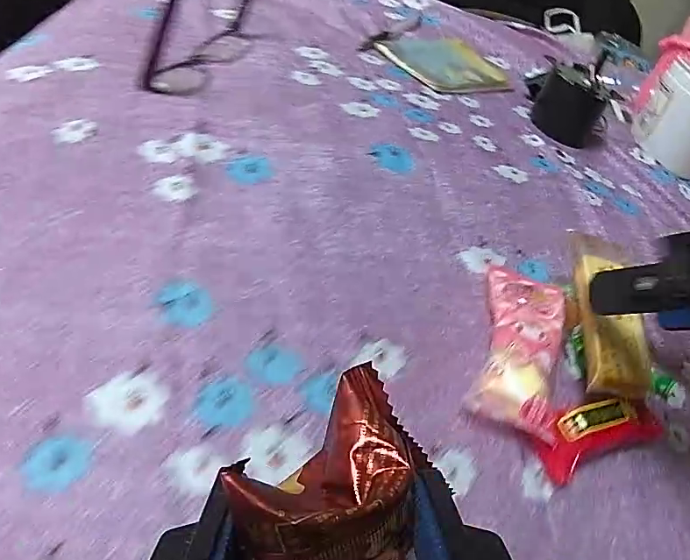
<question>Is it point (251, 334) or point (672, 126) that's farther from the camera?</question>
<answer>point (672, 126)</answer>
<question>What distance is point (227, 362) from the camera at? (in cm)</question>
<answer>19.6</answer>
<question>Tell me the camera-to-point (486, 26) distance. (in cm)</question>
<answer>57.3</answer>
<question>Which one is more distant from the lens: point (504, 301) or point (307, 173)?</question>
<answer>point (307, 173)</answer>
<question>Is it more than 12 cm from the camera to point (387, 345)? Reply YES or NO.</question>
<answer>YES</answer>
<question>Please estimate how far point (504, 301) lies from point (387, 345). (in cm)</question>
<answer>6.2</answer>
